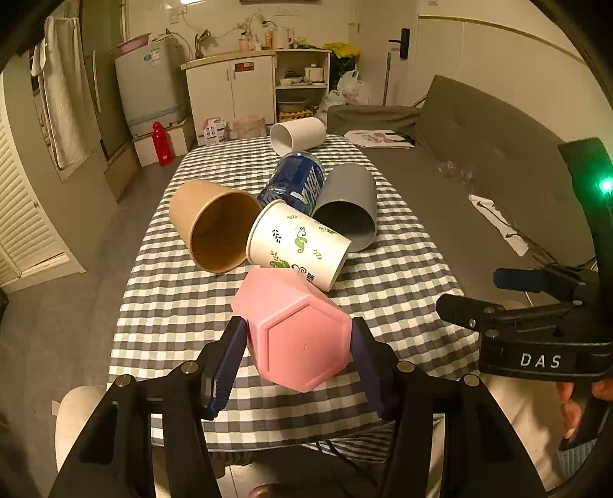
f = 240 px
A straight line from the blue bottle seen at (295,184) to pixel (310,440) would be 24.4 cm long.
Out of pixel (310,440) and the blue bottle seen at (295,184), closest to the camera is pixel (310,440).
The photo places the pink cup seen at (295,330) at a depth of 11.0 cm.
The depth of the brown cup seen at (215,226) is 28.1 cm.
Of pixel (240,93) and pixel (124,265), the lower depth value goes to pixel (124,265).
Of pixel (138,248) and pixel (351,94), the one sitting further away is pixel (351,94).
